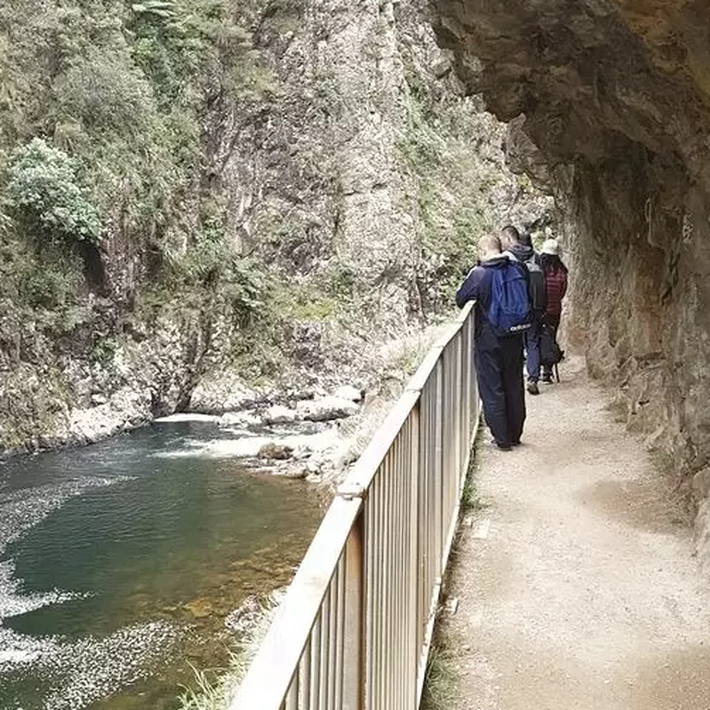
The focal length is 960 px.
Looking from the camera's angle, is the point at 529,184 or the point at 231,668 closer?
the point at 231,668

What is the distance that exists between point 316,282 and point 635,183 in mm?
21005

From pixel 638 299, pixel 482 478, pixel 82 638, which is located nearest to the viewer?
pixel 482 478

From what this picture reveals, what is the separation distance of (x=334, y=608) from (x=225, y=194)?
27.6 metres

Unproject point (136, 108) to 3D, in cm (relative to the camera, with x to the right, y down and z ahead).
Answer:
(-592, -668, 2542)

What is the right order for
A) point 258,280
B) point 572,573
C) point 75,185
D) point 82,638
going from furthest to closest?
1. point 258,280
2. point 75,185
3. point 82,638
4. point 572,573

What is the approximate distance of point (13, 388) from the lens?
20429mm

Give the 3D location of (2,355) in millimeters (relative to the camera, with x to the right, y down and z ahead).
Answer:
(-7572, 9, 20464)

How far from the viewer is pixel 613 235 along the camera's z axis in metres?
9.96

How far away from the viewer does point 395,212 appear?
29.8 metres

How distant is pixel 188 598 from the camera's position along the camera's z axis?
37.8 ft

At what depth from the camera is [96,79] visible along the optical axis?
24361mm

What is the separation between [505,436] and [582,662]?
3.41 m

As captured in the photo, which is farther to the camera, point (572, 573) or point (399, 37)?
point (399, 37)

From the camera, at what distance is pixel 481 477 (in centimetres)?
741

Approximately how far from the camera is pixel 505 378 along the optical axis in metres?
7.66

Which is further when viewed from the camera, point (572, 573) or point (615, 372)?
point (615, 372)

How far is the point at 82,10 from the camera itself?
83.8 ft

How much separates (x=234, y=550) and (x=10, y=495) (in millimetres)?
5352

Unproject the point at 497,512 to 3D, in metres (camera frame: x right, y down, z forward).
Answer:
(0.96, 1.06, 6.64)

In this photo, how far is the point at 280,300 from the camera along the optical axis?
92.9 ft

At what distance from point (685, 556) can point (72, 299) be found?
62.7 feet

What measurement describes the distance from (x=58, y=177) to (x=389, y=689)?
2081 cm
